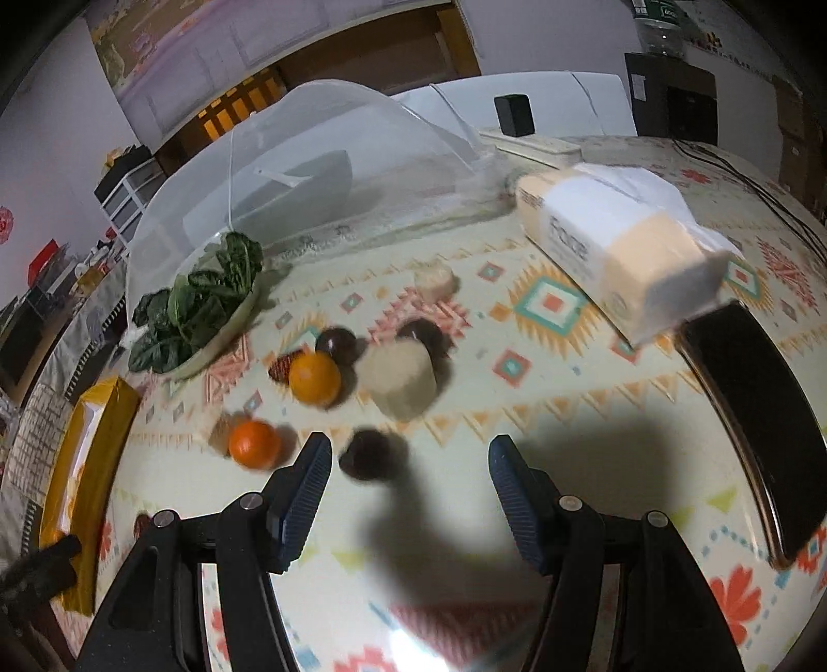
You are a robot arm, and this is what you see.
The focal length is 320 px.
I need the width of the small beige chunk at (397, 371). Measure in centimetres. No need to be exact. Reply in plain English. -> To fit around the small beige chunk at (397, 371), the fingers should spread 4 centimetres.
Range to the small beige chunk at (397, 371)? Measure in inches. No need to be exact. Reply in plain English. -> The camera sees the small beige chunk at (397, 371) at a depth of 6 inches.
